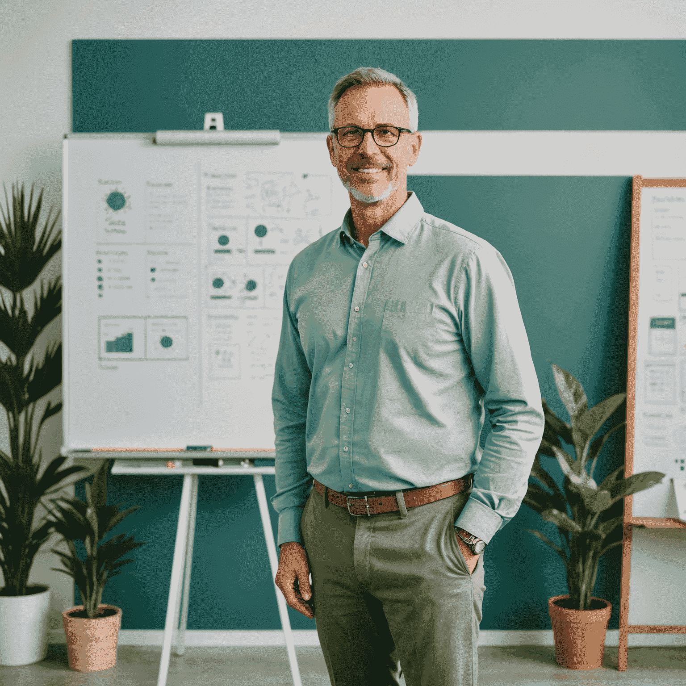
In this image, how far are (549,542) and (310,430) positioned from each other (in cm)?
165

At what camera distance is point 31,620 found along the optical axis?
246 centimetres

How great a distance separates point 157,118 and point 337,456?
2054 mm

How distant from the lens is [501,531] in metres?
2.66

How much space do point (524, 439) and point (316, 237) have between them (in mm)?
1516

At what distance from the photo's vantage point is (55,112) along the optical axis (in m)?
2.64

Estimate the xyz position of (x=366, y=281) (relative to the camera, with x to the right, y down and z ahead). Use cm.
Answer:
(5, -13, 123)

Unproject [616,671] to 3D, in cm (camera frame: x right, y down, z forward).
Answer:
(114, 137, 250)

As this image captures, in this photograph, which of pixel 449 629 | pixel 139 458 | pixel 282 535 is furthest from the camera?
pixel 139 458

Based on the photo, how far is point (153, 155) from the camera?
7.98ft

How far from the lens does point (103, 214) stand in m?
2.44

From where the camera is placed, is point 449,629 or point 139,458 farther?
point 139,458

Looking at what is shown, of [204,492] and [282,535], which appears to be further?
[204,492]

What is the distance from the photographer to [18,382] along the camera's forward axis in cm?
246

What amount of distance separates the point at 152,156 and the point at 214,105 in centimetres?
41

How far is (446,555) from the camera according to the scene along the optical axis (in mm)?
1111

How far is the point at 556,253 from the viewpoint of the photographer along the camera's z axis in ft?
8.87

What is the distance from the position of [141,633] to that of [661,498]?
2353 mm

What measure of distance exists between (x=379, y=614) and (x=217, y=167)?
1.85 metres

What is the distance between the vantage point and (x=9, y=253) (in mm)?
2447

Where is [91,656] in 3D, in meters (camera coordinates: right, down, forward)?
(-1.02, 1.27, 2.41)

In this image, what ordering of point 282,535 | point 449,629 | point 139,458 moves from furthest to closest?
point 139,458
point 282,535
point 449,629

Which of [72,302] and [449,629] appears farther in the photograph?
[72,302]
